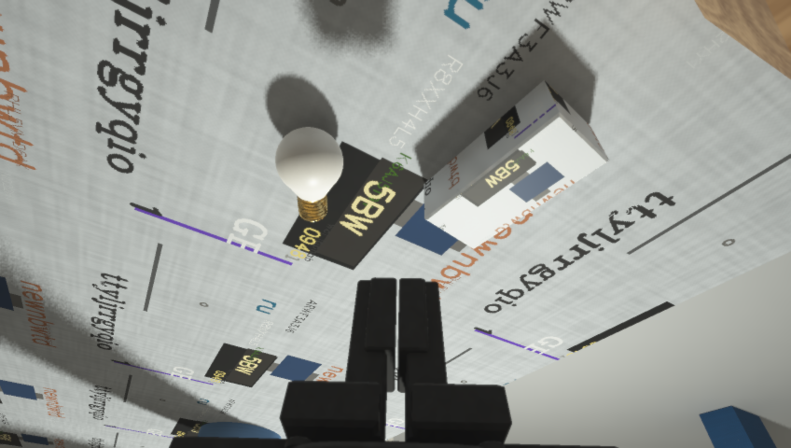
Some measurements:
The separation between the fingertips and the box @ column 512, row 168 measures 2.3 in.
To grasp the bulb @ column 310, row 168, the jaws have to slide left.
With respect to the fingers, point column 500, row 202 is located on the right.
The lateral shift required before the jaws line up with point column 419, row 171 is 0.3 in to the right.
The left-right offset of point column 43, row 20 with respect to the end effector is 4.5 in to the left.
